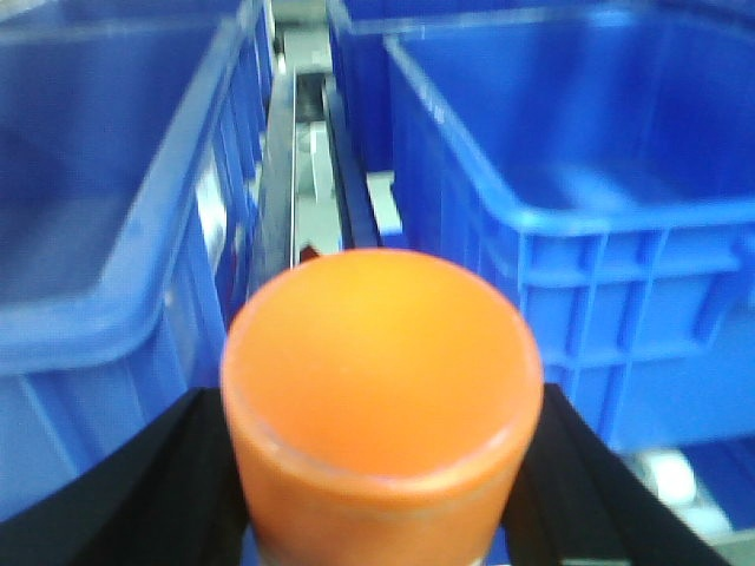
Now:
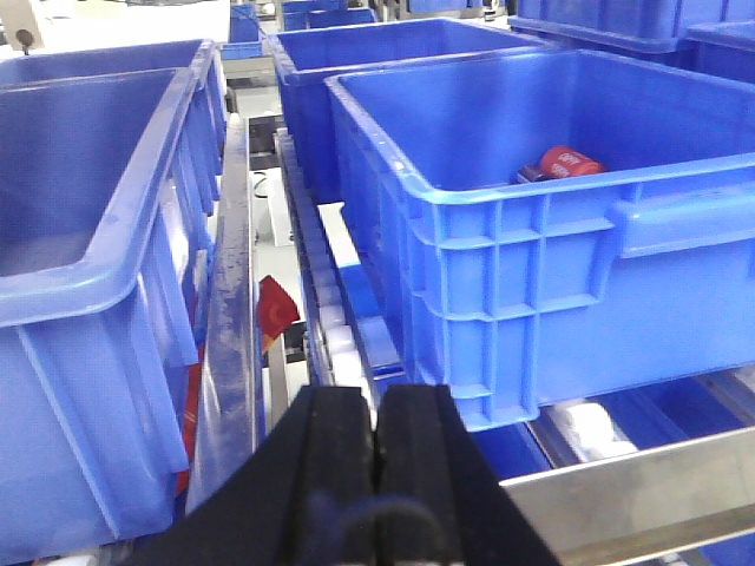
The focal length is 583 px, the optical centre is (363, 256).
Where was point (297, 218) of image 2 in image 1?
[343, 189]
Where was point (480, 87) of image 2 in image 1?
[560, 57]
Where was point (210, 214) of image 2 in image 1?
[251, 177]
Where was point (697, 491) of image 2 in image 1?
out of view
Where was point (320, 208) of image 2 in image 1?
[367, 176]
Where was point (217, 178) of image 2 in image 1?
[260, 136]
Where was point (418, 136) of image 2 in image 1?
[483, 109]
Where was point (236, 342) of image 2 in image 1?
hidden
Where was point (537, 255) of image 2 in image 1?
[639, 296]
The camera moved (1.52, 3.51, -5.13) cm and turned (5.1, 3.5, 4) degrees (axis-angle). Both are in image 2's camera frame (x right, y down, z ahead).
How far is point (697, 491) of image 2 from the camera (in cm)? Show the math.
Match in image 1: out of view, so can't triangulate
Estimated depth ≈ 35.0 cm
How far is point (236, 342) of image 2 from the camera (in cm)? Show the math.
Match in image 1: hidden, so can't triangulate
Estimated depth ≈ 43.8 cm
